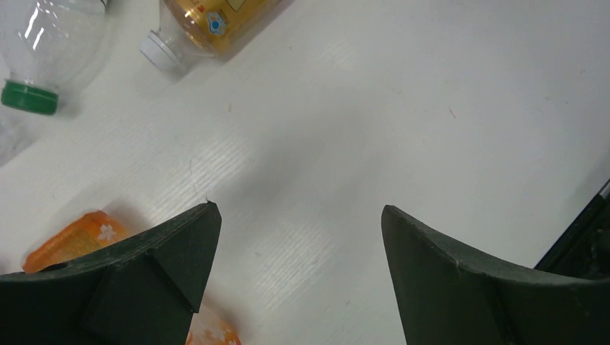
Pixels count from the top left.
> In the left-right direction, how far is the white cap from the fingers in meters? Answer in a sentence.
Centering the tool tip on the white cap calls for a sideways translation of 0.121 metres left.
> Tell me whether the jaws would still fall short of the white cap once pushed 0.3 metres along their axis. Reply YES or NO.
NO
